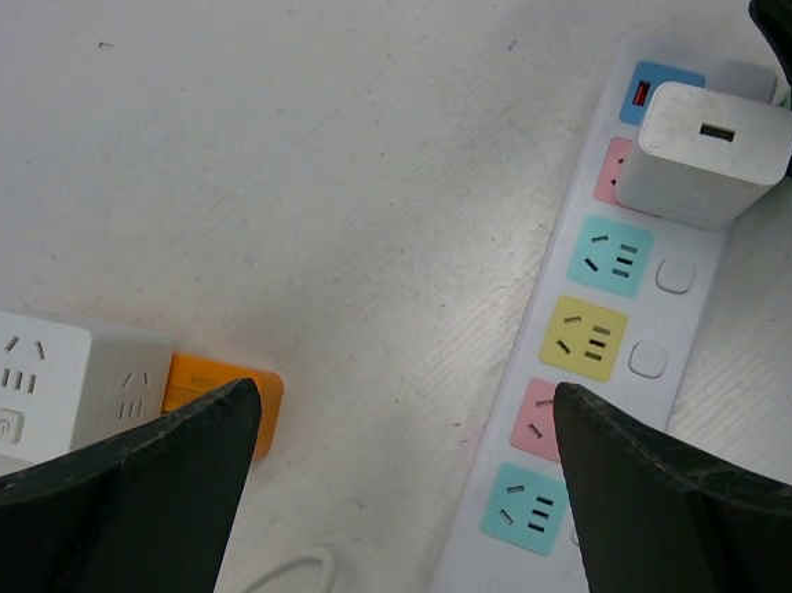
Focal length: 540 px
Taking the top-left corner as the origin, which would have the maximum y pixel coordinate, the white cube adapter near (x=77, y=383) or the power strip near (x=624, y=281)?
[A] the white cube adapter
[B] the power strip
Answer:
[A]
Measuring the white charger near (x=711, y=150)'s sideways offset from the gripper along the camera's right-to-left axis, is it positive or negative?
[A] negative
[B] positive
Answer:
[A]
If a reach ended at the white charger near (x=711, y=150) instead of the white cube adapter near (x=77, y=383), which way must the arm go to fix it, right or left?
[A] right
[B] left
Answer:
[B]
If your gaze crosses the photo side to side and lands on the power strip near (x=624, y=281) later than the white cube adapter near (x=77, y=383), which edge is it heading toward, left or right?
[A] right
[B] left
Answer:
[A]
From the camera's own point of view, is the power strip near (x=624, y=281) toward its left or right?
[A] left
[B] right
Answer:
[B]
